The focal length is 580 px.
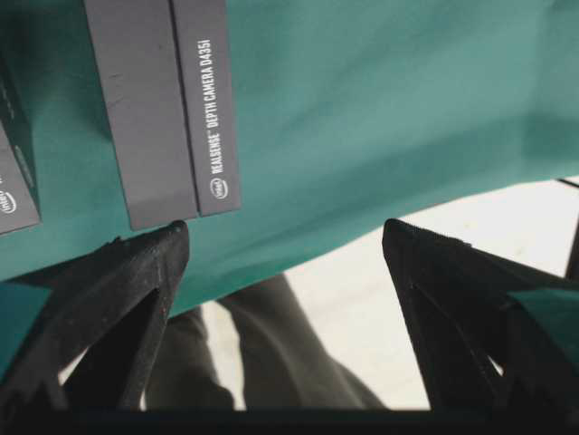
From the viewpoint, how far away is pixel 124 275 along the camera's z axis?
12.0 centimetres

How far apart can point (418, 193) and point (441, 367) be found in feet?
1.06

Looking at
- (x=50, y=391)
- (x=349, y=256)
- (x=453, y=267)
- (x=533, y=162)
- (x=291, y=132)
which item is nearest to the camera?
(x=50, y=391)

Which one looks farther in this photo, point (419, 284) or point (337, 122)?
point (337, 122)

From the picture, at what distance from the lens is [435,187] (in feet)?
1.46

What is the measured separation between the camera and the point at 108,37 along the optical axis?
21.5cm

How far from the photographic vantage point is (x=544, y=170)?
477 millimetres

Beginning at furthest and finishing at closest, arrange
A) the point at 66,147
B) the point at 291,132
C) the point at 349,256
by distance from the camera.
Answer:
the point at 349,256 → the point at 291,132 → the point at 66,147

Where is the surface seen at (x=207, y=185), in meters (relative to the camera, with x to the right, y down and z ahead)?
(-0.033, -0.013, 0.263)

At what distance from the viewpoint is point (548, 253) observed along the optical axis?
1473mm

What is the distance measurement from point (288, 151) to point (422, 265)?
0.827 ft

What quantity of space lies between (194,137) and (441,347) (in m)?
0.15

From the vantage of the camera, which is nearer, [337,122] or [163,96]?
[163,96]

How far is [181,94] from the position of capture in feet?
0.78

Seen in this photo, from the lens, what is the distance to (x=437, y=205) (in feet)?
1.50

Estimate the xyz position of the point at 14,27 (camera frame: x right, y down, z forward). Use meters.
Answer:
(-0.126, -0.088, 0.272)

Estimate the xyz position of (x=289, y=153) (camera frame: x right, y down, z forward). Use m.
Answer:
(0.007, -0.039, 0.376)

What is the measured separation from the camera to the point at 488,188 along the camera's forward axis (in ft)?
1.53

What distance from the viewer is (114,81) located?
0.22 meters

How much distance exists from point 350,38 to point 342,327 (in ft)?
4.18

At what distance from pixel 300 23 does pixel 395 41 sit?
0.07m

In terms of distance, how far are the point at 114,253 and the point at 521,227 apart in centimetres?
141.6
